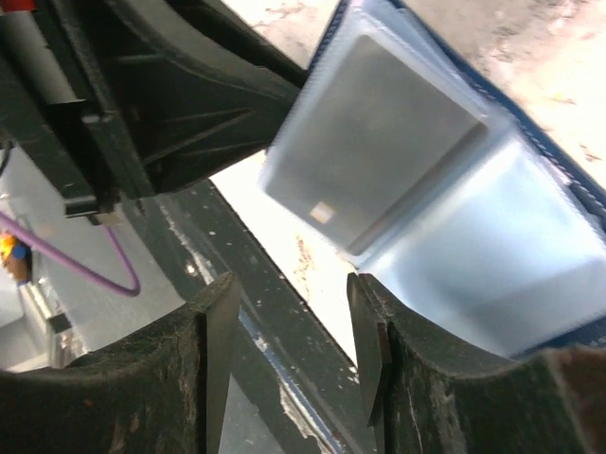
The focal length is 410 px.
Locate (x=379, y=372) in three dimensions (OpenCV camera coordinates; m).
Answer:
(0.018, 0.033, 0.093)

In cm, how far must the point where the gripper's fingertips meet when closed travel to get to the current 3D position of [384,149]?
5.9

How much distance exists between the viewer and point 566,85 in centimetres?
12.4

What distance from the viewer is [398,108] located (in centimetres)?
14.3

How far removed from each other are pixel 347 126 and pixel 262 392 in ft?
0.738

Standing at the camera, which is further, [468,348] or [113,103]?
[113,103]

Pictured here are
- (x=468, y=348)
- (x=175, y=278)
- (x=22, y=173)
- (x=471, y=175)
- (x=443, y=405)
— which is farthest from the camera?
(x=22, y=173)

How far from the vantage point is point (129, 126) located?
127 millimetres

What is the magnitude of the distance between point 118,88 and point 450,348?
4.29 inches

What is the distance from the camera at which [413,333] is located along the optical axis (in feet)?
0.284

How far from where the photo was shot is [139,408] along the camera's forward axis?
63mm

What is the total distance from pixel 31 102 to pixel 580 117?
0.504ft

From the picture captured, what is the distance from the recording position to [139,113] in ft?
0.446

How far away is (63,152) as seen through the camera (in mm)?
117

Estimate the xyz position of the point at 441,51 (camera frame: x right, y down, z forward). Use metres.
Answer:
(0.049, -0.062, 0.144)

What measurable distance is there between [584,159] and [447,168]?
4.2 cm

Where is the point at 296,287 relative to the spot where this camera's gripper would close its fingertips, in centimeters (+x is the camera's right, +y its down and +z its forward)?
(-0.1, 1.6, 9.5)

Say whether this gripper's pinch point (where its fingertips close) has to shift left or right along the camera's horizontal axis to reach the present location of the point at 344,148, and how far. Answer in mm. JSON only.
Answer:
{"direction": "right", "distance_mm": 19}

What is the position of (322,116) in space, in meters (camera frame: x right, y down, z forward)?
(0.007, -0.041, 0.154)

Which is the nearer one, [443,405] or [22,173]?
[443,405]

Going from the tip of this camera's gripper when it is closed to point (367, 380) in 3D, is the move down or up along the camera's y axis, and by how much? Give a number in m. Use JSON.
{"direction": "down", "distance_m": 0.023}

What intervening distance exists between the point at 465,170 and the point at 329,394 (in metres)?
0.171

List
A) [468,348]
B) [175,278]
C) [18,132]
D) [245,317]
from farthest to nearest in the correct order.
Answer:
1. [175,278]
2. [245,317]
3. [18,132]
4. [468,348]

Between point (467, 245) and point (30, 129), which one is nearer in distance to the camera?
point (30, 129)

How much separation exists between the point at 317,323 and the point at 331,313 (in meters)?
0.016

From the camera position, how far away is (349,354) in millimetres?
229

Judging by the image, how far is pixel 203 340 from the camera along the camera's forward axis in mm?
97
